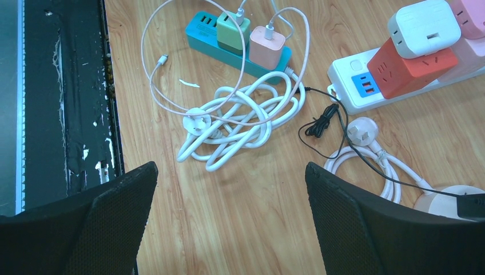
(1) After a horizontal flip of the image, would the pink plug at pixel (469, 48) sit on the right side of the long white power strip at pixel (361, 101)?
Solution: no
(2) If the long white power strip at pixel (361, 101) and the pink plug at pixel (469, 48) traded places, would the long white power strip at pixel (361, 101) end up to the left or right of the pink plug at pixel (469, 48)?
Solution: right
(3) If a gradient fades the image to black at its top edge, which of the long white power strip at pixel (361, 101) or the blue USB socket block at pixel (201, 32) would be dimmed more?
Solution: the blue USB socket block
